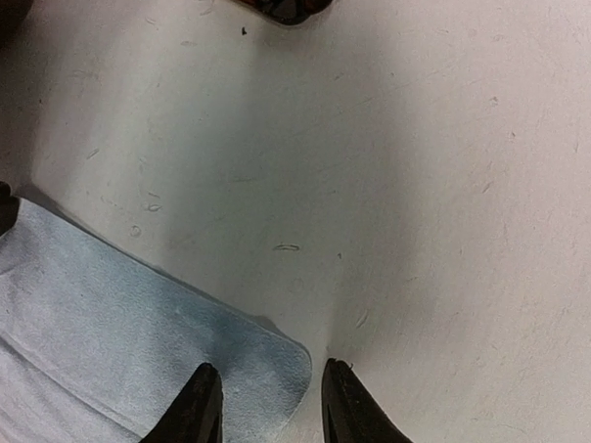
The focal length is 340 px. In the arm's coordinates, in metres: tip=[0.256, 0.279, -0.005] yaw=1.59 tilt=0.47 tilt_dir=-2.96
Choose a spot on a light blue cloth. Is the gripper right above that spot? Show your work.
Light blue cloth: pixel (89, 340)
Going straight down, the gripper lands at: (273, 371)
Error right in the picture ≈ -0.066 m
Error up in the picture ≈ 0.004 m
Picture right, in the arm's axes = (cos(yaw), sin(yaw)) = (cos(1.59), sin(1.59)) = (-0.019, 1.000)
Picture up, in the arm's axes = (-sin(yaw), cos(yaw)) = (-1.000, -0.019)
Move = error right × picture right + error up × picture up = -0.066 × (-0.019, 1.000) + 0.004 × (-1.000, -0.019) = (-0.003, -0.066) m
Goal = tip + move = (0.256, 0.279) + (-0.003, -0.066) = (0.253, 0.213) m
Length of the move = √((-0.003)² + (-0.066)²) = 0.066 m
Lined up (within 0.02 m)? 0.066 ≥ 0.02, so no
